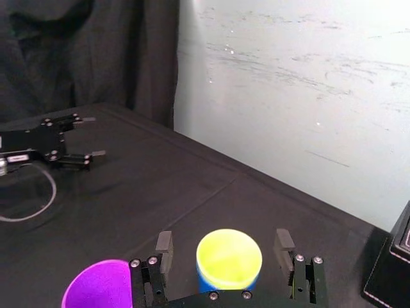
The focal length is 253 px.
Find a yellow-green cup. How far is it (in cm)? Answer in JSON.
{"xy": [229, 256], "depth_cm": 26.4}
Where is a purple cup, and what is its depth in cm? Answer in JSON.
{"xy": [96, 286], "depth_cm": 24.8}
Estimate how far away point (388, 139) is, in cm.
58.2
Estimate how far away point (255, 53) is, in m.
0.74
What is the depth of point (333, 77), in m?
0.62
